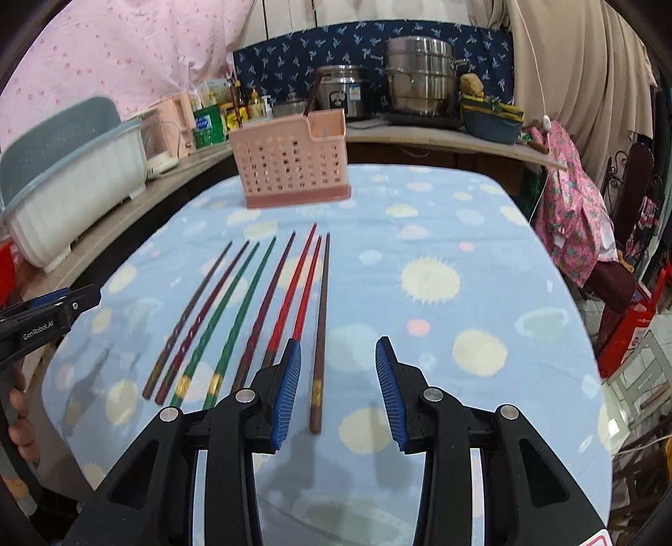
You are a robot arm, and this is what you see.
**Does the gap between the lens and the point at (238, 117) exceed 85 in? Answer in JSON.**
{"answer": false}

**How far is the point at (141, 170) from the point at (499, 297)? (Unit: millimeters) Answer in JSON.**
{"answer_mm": 717}

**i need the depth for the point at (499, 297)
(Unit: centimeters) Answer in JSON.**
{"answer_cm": 22.3}

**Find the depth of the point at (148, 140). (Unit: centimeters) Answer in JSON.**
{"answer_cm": 59.0}

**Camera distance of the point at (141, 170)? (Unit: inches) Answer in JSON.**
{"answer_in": 17.4}

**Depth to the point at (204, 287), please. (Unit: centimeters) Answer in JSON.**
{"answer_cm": 28.2}

